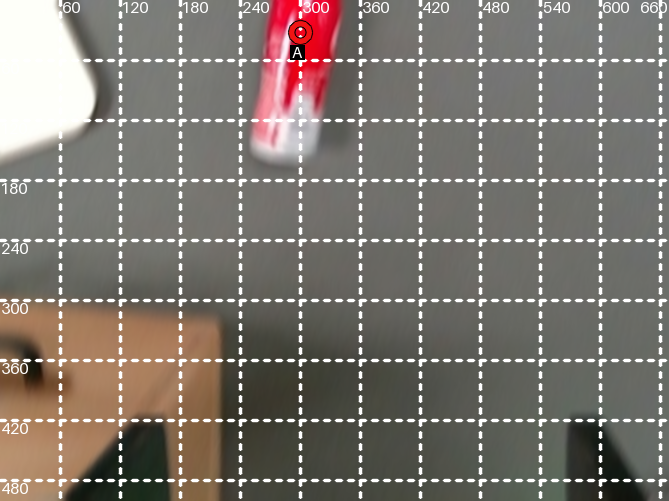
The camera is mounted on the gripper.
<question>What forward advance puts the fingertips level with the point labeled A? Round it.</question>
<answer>Around 35 centimeters.</answer>
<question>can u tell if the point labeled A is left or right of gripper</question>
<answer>Left.</answer>
